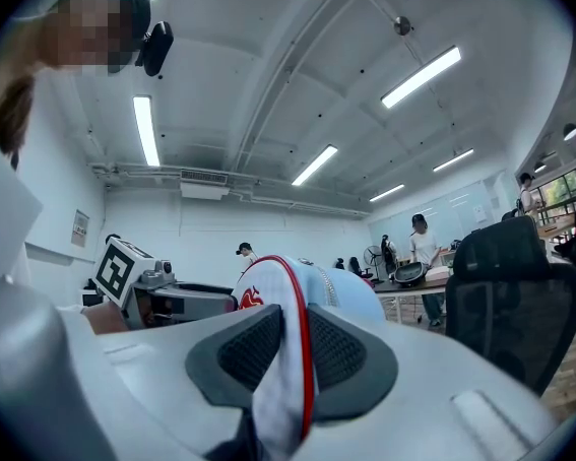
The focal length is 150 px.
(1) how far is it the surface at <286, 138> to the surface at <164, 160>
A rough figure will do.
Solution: About 2.6 metres.
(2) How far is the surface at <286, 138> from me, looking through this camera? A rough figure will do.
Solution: About 2.9 metres.
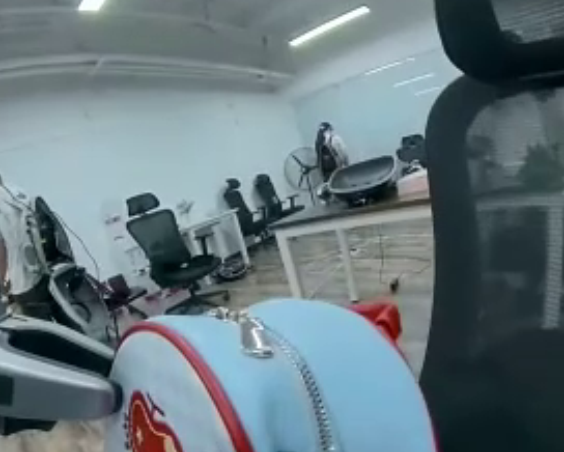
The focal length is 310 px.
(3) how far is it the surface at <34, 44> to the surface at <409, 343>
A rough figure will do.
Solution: About 4.3 metres.
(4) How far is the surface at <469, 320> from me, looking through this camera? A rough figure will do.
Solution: About 0.3 metres.
